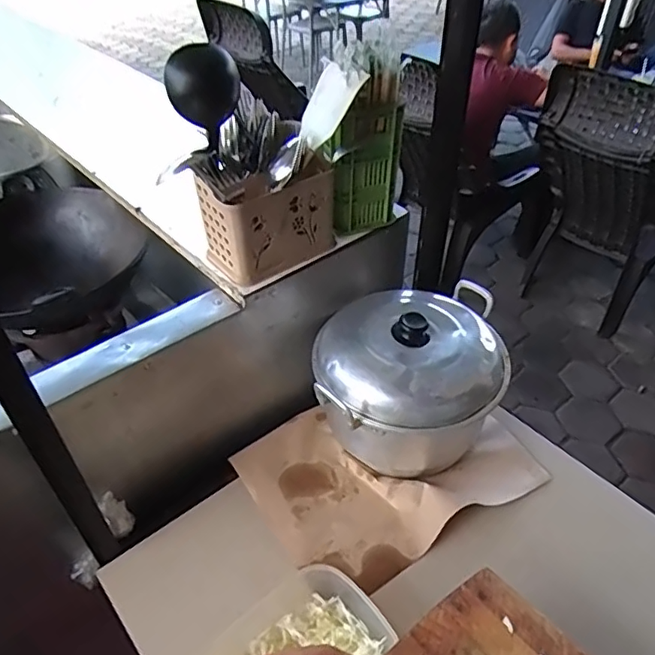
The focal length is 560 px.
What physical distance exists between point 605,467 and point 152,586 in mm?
1656

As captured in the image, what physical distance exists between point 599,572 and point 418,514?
23.8cm

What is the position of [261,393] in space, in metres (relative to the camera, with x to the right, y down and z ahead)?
(-0.095, 0.094, 0.792)

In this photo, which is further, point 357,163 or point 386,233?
point 386,233

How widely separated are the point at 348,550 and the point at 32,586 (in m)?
0.416

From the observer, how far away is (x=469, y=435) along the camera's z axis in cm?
74.8

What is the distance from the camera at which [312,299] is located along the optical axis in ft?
2.540

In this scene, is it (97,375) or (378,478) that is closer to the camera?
(97,375)

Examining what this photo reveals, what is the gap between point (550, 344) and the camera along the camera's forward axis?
7.632 feet

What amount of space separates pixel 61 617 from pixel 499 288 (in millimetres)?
2281

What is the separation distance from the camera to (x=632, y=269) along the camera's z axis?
88.25 inches

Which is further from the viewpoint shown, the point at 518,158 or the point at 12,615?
the point at 518,158

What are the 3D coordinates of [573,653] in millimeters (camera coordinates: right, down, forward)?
(212, 281, 473)

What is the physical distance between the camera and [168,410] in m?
0.697

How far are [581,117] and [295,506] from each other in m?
1.705

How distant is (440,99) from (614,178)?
1539 mm

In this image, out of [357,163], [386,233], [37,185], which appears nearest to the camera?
[357,163]

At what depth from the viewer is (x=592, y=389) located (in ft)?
6.988

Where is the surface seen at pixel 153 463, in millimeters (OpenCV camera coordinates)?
(-231, 181, 730)

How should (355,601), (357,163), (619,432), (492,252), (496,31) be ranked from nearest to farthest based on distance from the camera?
(355,601)
(357,163)
(619,432)
(496,31)
(492,252)

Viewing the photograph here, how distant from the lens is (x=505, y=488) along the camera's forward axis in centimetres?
75.8

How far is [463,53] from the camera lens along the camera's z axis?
0.651 m

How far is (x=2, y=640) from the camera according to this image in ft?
2.395
